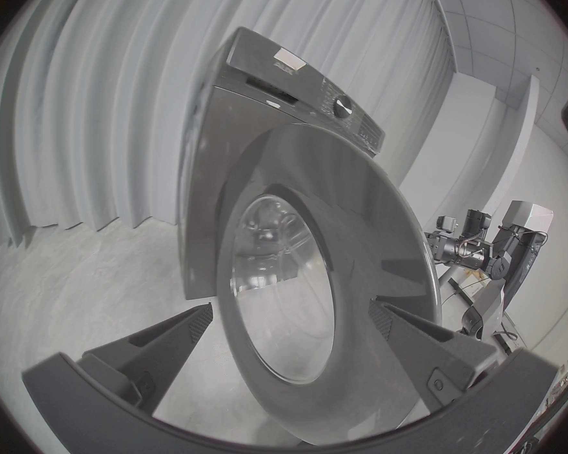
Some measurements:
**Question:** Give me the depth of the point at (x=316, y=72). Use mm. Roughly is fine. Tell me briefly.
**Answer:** Roughly 276 millimeters.

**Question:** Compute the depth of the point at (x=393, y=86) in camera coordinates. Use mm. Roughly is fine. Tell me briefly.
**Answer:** Maybe 945 millimeters.

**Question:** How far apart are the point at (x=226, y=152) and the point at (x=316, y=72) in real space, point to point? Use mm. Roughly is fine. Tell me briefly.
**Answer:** roughly 267 millimeters

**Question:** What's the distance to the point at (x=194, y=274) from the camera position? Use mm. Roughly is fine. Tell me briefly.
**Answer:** Roughly 503 millimeters.

